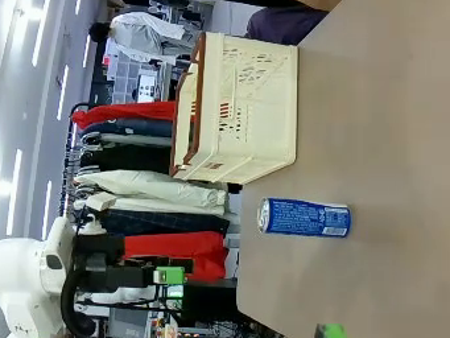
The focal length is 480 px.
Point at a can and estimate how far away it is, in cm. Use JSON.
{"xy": [305, 218], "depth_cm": 68.1}
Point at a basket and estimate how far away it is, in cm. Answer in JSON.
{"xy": [244, 120], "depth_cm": 91.0}
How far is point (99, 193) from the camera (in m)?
2.146
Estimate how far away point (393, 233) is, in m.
0.565
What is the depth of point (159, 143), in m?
2.337
